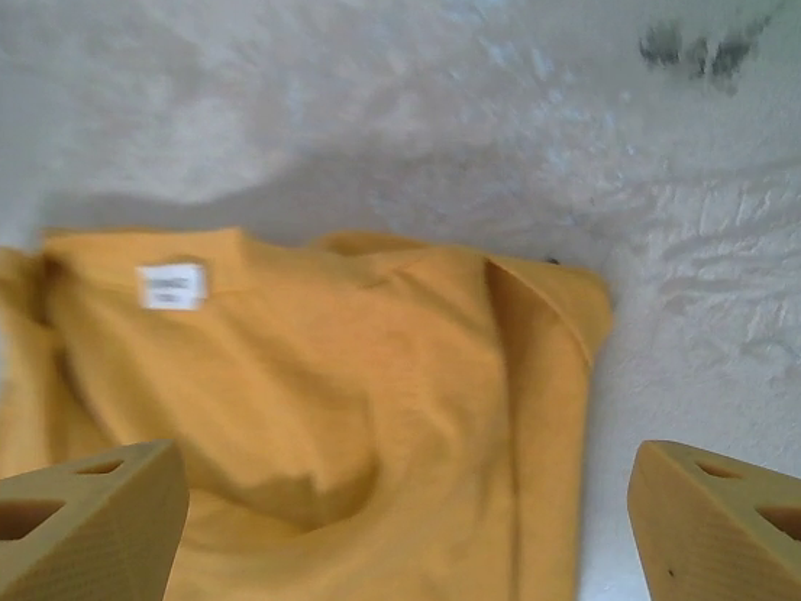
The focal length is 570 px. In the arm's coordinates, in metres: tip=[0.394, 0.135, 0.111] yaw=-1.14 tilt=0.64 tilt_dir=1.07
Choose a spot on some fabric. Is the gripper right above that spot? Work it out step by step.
Fabric: at (370, 396)
Where the gripper would land: (521, 384)
Error right in the picture ≈ -0.045 m
Error up in the picture ≈ -0.006 m
Picture right, in the arm's axes = (cos(yaw), sin(yaw)) = (cos(-1.14), sin(-1.14)) = (0.418, -0.909)
Picture up, in the arm's axes = (-sin(yaw), cos(yaw)) = (0.909, 0.418)
Move = error right × picture right + error up × picture up = -0.045 × (0.418, -0.909) + (-0.006) × (0.909, 0.418) = (-0.024, 0.038) m
Goal = tip + move = (0.394, 0.135) + (-0.024, 0.038) = (0.370, 0.173) m
Distance to move = √((-0.024)² + 0.038²) = 0.045 m
Lined up (within 0.02 m)? 0.045 ≥ 0.02, so no
